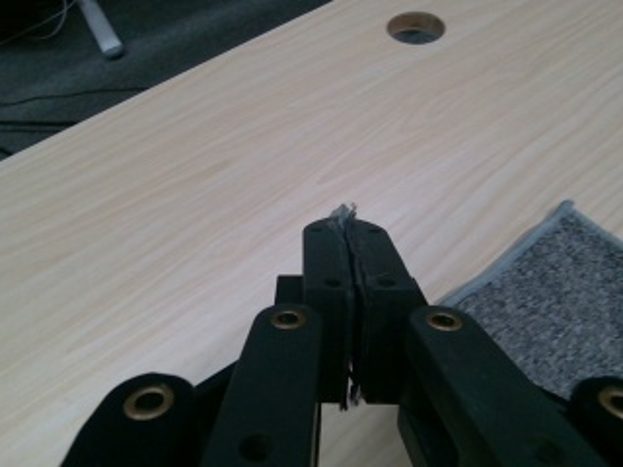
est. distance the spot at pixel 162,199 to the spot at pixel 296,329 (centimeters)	23.7
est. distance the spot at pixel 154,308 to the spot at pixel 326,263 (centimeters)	17.9
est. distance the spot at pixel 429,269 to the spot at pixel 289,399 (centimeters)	19.7
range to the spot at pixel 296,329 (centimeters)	7.2
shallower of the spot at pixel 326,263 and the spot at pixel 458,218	spot at pixel 326,263
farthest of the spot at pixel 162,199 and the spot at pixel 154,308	spot at pixel 162,199
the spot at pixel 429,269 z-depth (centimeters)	24.1
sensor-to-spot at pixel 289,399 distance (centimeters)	5.7
